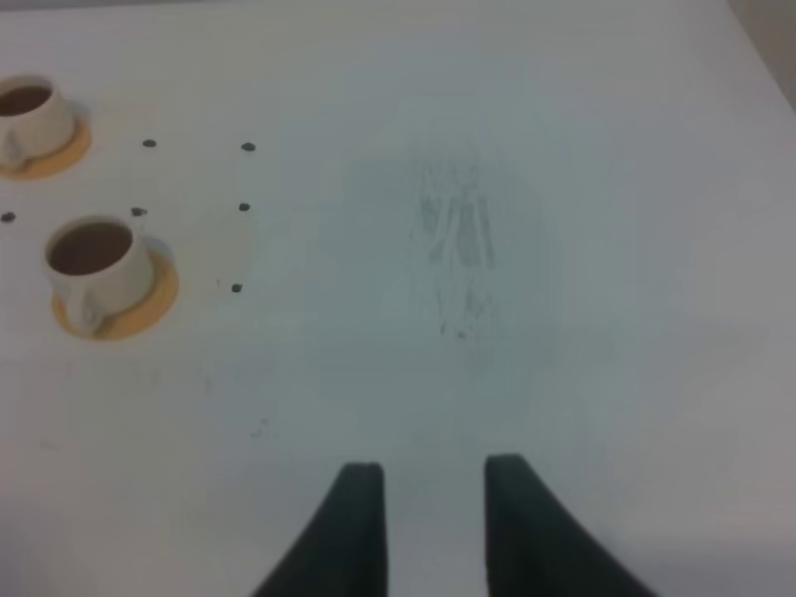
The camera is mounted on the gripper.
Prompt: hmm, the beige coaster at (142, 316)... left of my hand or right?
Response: Left.

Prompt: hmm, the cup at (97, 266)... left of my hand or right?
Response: Left.

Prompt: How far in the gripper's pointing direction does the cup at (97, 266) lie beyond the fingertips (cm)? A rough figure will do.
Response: 32 centimetres.

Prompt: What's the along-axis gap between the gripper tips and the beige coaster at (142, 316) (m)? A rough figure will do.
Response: 0.31 metres.

